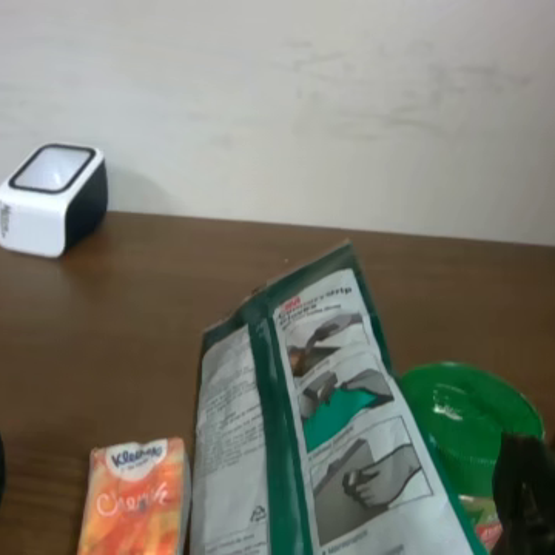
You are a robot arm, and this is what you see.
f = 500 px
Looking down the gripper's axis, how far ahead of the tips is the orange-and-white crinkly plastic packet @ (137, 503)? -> About 0.111 m
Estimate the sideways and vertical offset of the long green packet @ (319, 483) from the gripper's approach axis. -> Right by 0.036 m, down by 0.106 m
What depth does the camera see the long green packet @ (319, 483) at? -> About 0.223 m
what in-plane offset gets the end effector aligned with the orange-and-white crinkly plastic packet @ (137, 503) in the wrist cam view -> Left by 0.051 m, down by 0.140 m
